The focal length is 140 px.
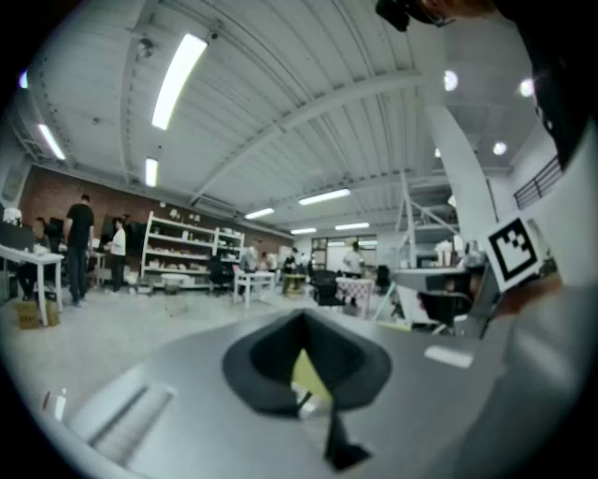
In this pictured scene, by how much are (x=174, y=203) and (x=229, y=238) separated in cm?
217.0

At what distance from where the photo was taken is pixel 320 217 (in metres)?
5.428

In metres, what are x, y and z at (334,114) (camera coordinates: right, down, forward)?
(0.420, -1.591, 1.402)

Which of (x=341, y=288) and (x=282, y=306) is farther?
(x=282, y=306)

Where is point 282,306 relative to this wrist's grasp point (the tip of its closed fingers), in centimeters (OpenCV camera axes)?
(-44.9, 156.0, 310.1)

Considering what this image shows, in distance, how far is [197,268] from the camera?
352.6cm

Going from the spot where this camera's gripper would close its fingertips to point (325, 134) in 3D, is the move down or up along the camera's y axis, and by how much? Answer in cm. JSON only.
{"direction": "up", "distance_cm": 159.3}

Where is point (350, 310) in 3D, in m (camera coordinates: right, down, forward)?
(1.177, 1.648, 3.000)

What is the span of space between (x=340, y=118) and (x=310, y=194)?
2108 millimetres

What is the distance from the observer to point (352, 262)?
3887mm

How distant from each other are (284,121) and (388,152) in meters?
1.707

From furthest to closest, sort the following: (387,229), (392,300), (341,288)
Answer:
(387,229) → (392,300) → (341,288)

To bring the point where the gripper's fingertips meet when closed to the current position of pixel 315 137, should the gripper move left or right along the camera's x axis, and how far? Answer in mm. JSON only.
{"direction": "right", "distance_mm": 208}

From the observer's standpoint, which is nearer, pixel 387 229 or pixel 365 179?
pixel 365 179

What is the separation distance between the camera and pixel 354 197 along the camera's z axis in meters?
3.589

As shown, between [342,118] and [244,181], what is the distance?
248.2cm

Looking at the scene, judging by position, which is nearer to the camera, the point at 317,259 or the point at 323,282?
the point at 323,282

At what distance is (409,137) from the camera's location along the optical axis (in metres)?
1.458

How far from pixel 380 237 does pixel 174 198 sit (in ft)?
25.249

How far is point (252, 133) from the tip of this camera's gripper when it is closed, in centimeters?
243.3

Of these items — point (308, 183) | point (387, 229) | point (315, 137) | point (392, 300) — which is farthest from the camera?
point (387, 229)

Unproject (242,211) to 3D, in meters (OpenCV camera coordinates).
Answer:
(-2.169, -1.053, 4.944)

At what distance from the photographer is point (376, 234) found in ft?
18.174

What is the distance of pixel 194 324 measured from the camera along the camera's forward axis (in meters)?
1.692

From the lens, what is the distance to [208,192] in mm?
3542

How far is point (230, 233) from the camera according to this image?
449.0cm

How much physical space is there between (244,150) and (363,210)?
12.851 feet
